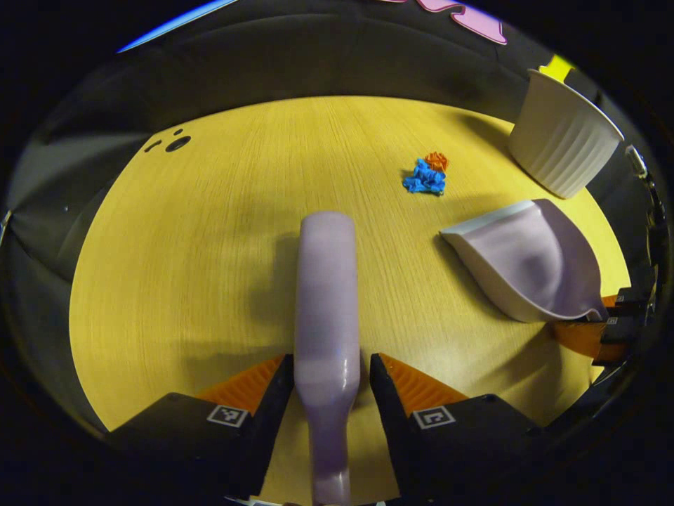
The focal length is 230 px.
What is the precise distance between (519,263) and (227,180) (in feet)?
1.151

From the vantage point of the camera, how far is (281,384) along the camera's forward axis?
0.097 meters

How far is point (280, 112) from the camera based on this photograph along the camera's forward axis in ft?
1.108

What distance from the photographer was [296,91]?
0.358m

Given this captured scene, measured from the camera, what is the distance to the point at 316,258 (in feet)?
0.436

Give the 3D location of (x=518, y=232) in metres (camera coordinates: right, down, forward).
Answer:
(0.217, -0.029, 0.203)

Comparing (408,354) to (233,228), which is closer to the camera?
(408,354)

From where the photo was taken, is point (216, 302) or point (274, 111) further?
point (274, 111)

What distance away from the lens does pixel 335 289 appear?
12.5 cm

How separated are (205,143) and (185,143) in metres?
0.060

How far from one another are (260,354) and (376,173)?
0.786 feet

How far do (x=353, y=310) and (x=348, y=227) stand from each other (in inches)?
2.39

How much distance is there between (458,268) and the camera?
186mm

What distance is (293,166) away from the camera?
0.818 feet

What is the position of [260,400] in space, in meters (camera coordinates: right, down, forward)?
(-0.034, 0.075, 0.076)

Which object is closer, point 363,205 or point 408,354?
point 408,354

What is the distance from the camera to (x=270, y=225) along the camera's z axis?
20.4cm

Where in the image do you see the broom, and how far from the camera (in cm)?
[327,295], 12.2 cm
